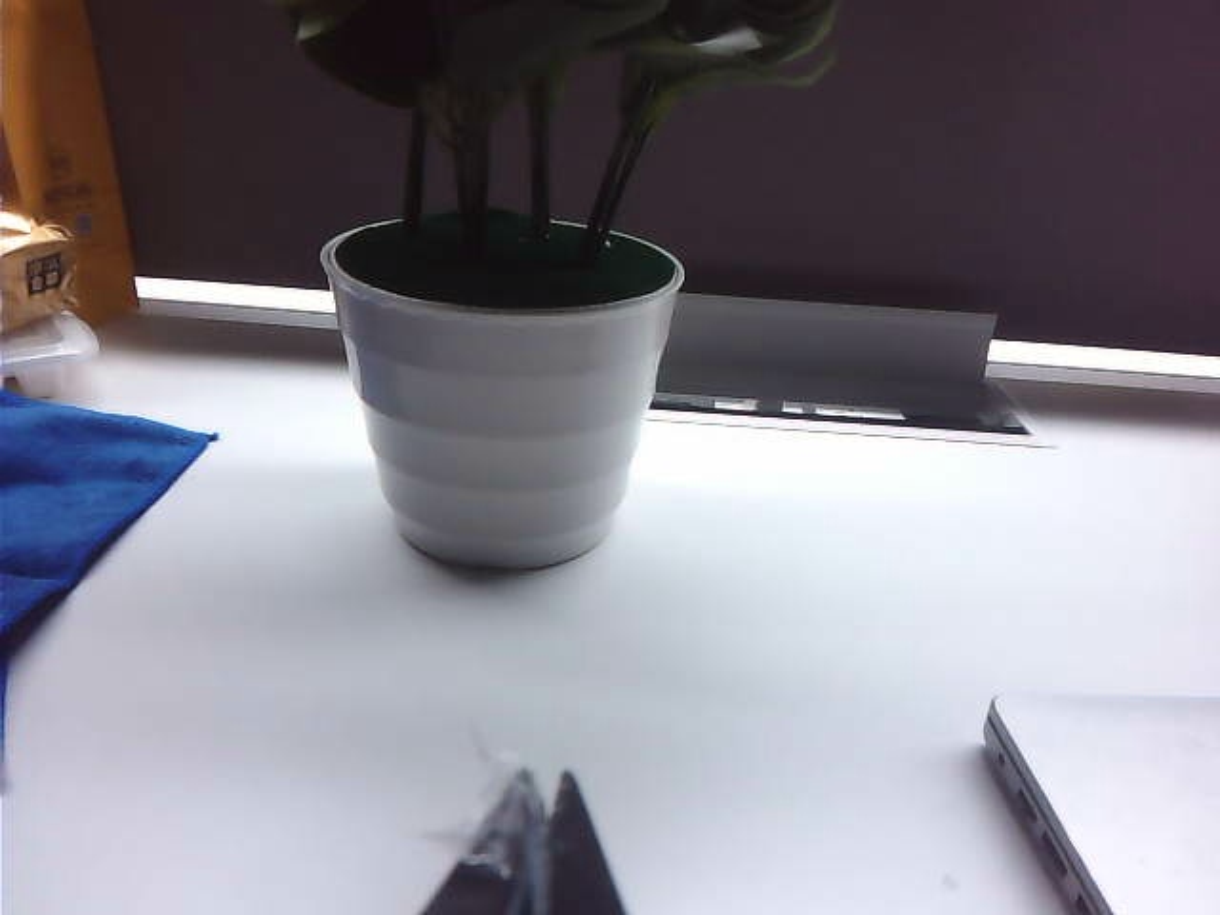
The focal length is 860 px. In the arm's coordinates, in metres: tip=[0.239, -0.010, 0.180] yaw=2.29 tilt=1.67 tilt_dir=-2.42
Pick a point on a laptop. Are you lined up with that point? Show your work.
Laptop: pixel (1112, 780)
Going straight down, the gripper lands: below the image
Error right in the image ≈ 0.172 m
Error up in the image ≈ 0.149 m
Image right, in the arm's axes = (cos(yaw), sin(yaw)) = (cos(2.29), sin(2.29)) = (-0.659, 0.752)
Image up, in the arm's axes = (-sin(yaw), cos(yaw)) = (-0.752, -0.659)
Move = error right × image right + error up × image up = 0.172 × (-0.659, 0.752) + 0.149 × (-0.752, -0.659) = (-0.225, 0.031) m
Target = tip + move = (0.239, -0.010) + (-0.225, 0.031) = (0.014, 0.021) m
Length of the move = √((-0.225)² + 0.031²) = 0.227 m
Lined up (within 0.02 m)? 0.227 ≥ 0.02, so no
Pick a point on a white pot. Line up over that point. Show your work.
White pot: pixel (502, 414)
Going straight down, the gripper lands: below the image
Error right in the image ≈ -0.042 m
Error up in the image ≈ 0.254 m
Image right, in the arm's axes = (cos(yaw), sin(yaw)) = (cos(2.29), sin(2.29)) = (-0.659, 0.752)
Image up, in the arm's axes = (-sin(yaw), cos(yaw)) = (-0.752, -0.659)
Move = error right × image right + error up × image up = -0.042 × (-0.659, 0.752) + 0.254 × (-0.752, -0.659) = (-0.163, -0.199) m
Target = tip + move = (0.239, -0.010) + (-0.163, -0.199) = (0.076, -0.209) m
Length of the move = √((-0.163)² + (-0.199)²) = 0.257 m
Already lined up (within 0.02 m)? 0.257 ≥ 0.02, so no
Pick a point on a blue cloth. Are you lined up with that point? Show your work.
Blue cloth: pixel (82, 471)
Going straight down, the gripper lands: below the image
Error right in the image ≈ -0.263 m
Error up in the image ≈ 0.326 m
Image right, in the arm's axes = (cos(yaw), sin(yaw)) = (cos(2.29), sin(2.29)) = (-0.659, 0.752)
Image up, in the arm's axes = (-sin(yaw), cos(yaw)) = (-0.752, -0.659)
Move = error right × image right + error up × image up = -0.263 × (-0.659, 0.752) + 0.326 × (-0.752, -0.659) = (-0.072, -0.413) m
Target = tip + move = (0.239, -0.010) + (-0.072, -0.413) = (0.167, -0.423) m
Length of the move = √((-0.072)² + (-0.413)²) = 0.419 m
Lined up (within 0.02 m)? 0.419 ≥ 0.02, so no
